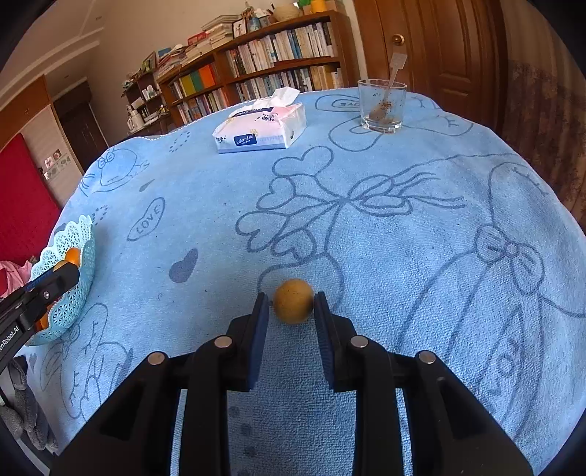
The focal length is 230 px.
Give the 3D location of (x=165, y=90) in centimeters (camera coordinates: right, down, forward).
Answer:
(-113.6, -136.2, 146.0)

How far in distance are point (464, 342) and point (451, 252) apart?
0.07 m

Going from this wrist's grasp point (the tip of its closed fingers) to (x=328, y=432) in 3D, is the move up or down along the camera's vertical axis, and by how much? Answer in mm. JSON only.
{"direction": "down", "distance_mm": 64}

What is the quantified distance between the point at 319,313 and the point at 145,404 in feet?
0.28

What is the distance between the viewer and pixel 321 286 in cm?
14.9

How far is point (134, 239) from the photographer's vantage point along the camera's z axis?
0.781ft

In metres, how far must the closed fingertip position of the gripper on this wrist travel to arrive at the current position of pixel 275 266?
0.04

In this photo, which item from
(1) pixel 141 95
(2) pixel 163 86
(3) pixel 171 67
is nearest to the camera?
(3) pixel 171 67

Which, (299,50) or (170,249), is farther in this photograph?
(299,50)

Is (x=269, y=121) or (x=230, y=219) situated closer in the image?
(x=230, y=219)

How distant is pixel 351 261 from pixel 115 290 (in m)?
0.24

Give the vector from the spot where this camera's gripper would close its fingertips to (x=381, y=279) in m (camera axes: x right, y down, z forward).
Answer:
(0.059, -0.010, 0.011)

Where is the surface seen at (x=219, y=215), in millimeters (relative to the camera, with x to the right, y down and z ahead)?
(-75, -27, 226)

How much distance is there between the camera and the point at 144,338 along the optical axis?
0.14 meters

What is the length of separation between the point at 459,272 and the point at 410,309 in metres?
0.05

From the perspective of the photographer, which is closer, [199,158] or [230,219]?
[230,219]

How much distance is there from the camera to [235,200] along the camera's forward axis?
236mm

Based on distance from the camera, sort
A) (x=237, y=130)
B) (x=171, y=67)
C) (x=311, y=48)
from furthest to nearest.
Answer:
(x=171, y=67)
(x=311, y=48)
(x=237, y=130)

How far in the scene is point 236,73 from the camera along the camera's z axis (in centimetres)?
116.0

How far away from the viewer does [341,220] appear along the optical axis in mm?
183

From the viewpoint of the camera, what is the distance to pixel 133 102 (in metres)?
1.92

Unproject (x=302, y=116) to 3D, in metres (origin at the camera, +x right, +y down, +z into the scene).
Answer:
(0.018, -0.194, 0.313)

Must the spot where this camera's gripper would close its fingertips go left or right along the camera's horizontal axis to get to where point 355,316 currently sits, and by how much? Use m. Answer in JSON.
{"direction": "right", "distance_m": 0.038}

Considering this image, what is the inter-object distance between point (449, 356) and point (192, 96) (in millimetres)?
2072

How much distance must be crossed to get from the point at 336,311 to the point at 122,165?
548mm

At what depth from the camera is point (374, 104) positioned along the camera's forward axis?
0.858 ft

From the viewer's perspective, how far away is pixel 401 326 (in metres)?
0.12
